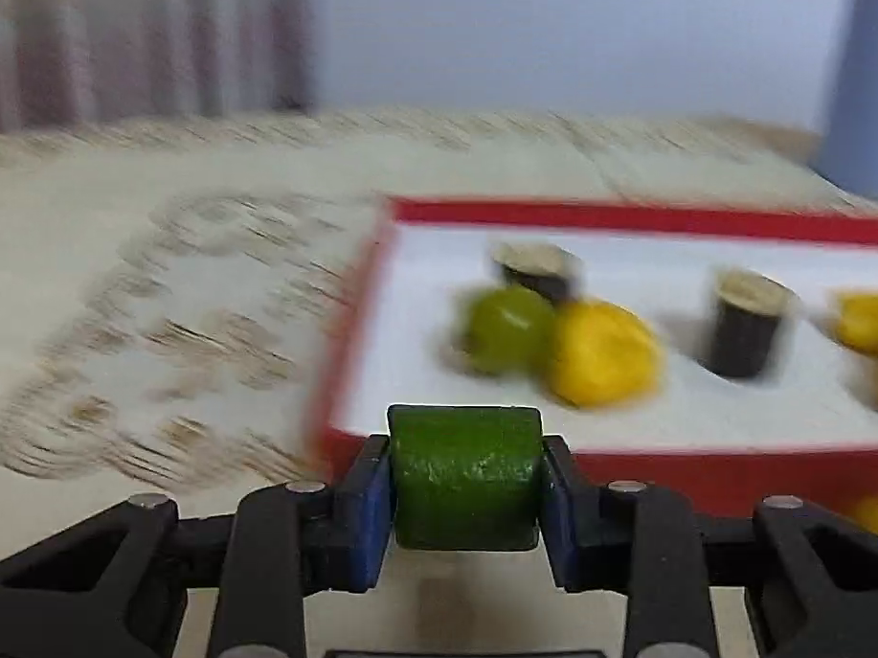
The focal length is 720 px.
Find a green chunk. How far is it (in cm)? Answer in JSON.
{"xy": [462, 466], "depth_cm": 13.5}
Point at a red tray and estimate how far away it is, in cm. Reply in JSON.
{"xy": [750, 423], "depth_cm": 25.0}
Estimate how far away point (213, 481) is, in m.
0.218
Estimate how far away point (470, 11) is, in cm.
124.9
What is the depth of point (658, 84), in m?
1.205
